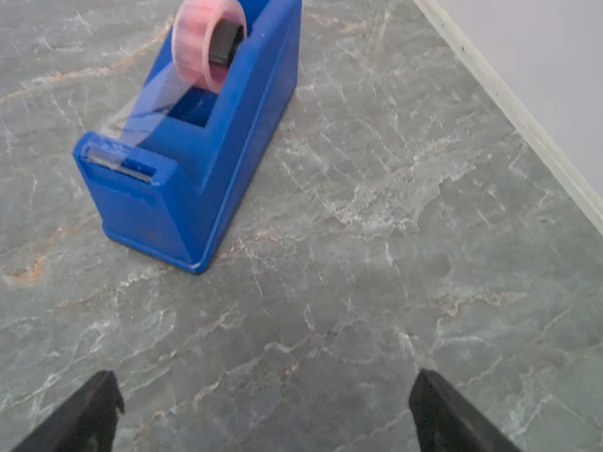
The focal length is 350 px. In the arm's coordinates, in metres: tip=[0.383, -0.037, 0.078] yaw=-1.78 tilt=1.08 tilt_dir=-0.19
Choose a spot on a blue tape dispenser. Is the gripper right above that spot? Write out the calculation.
Blue tape dispenser: at (193, 154)
Spot straight below the gripper: (267, 418)
Gap right in the image ≈ -0.033 m
Gap up in the image ≈ 0.093 m
Image right, in the arm's axes = (cos(yaw), sin(yaw)) = (cos(-1.78), sin(-1.78)) = (-0.208, -0.978)
Image up, in the arm's axes = (-sin(yaw), cos(yaw)) = (0.978, -0.208)
Move = gap right · image right + gap up · image up = -0.033 · (-0.208, -0.978) + 0.093 · (0.978, -0.208) = (0.098, 0.013) m
Goal = tip + move = (0.383, -0.037) + (0.098, 0.013) = (0.481, -0.024) m
Distance to move = √(0.098² + 0.013²) = 0.099 m
Lined up (within 0.02 m)? 0.099 ≥ 0.02, so no
